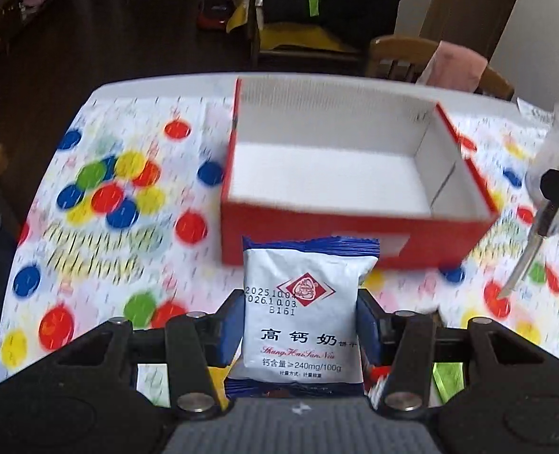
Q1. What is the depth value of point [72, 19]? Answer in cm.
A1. 245.5

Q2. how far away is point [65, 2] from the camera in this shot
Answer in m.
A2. 2.794

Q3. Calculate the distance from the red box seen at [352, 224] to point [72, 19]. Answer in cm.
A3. 348.9

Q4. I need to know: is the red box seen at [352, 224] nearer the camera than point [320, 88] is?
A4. Yes.

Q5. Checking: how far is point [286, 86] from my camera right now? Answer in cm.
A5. 43.1

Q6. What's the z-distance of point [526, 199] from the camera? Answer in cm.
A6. 49.9

